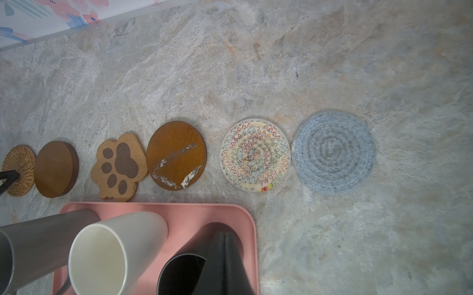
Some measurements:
<question>Along the approach vector, what's the offset from the TCP to the black cup at (179,273)?</question>
<answer>Approx. 5.7 cm.</answer>
<question>How much do I need to move up or down, in my own frame, to center the gripper on the black cup at (179,273)?</question>
<answer>Move 13.7 cm down.</answer>
<question>For alignment with the black cup at (179,273), what lateral step should the arm take?</question>
<answer>Maybe 6.0 cm to the left.</answer>
